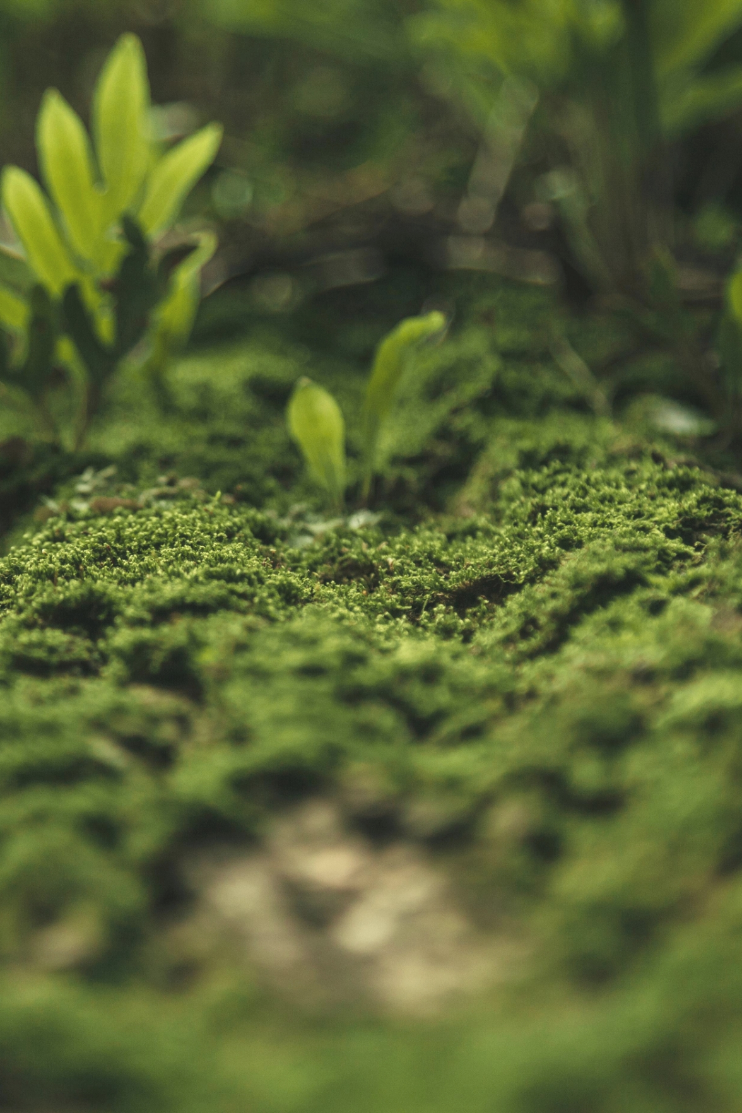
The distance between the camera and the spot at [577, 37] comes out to 212 mm.
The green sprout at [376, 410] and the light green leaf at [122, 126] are 77 mm apart.
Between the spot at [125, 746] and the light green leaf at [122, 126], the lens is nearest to the spot at [125, 746].
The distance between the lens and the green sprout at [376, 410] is 180 mm.
